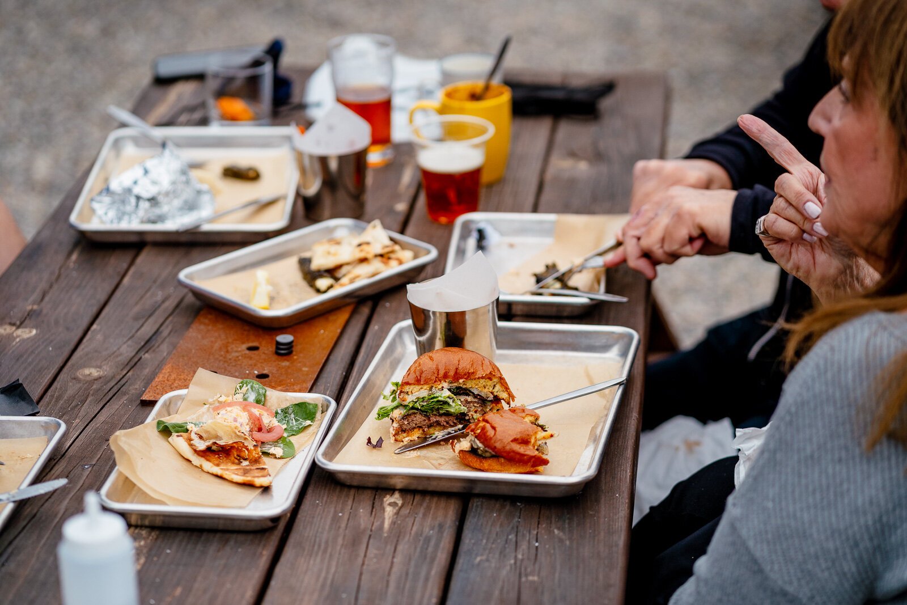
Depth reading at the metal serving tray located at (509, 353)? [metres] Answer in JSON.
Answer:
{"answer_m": 1.46}
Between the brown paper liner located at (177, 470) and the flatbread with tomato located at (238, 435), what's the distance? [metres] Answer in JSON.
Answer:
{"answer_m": 0.06}
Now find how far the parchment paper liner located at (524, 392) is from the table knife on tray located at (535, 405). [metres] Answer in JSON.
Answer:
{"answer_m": 0.06}
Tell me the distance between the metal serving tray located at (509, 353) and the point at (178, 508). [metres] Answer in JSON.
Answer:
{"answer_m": 0.43}
